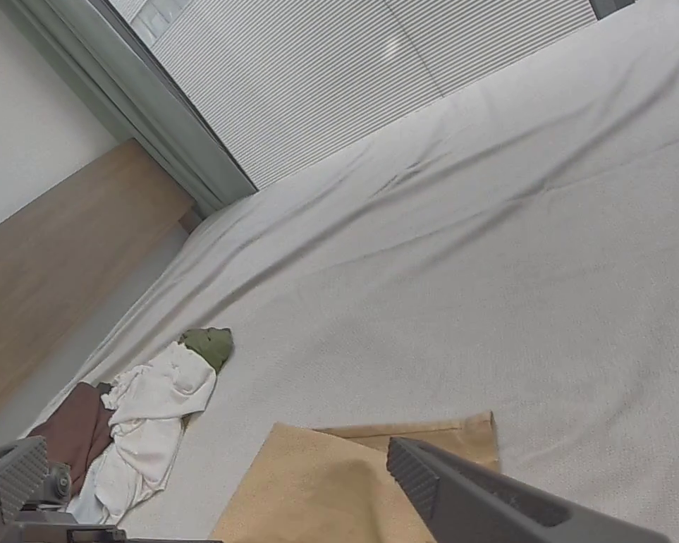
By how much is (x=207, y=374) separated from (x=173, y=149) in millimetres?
1074

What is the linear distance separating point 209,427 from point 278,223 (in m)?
0.577

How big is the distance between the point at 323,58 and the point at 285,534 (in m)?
1.230

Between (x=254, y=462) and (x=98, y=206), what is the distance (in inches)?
44.24

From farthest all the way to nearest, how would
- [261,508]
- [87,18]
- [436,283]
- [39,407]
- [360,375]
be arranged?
[87,18]
[39,407]
[436,283]
[360,375]
[261,508]

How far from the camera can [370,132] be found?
4.024 feet

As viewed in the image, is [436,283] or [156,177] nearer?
[436,283]

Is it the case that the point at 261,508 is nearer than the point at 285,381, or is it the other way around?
the point at 261,508

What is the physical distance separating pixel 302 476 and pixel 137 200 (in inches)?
49.04

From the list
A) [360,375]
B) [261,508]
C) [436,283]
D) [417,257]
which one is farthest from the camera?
[417,257]

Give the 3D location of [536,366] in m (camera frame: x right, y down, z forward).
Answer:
(0.161, 0.073, 0.289)

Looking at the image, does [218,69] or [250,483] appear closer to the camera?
[250,483]

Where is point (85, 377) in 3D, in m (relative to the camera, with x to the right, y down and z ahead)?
(-0.629, 0.285, 0.763)

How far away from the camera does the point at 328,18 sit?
3.356 feet

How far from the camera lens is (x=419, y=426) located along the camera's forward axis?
0.295 m

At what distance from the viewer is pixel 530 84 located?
2.367 feet

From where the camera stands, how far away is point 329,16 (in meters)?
1.018

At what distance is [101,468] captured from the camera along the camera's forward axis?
0.387 meters

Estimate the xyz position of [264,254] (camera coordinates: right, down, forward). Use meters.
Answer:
(-0.161, -0.036, 0.785)

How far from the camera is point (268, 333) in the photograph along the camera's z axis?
21.08 inches

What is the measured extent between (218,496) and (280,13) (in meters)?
1.277

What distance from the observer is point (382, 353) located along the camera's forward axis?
392 mm

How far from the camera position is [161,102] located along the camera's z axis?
1141mm
